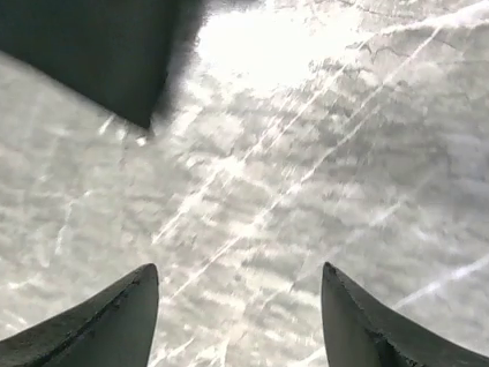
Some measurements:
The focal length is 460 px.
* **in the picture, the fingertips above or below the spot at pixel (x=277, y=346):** above
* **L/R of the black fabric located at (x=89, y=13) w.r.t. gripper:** left
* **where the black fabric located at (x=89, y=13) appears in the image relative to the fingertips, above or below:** above
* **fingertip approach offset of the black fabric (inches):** 3.7
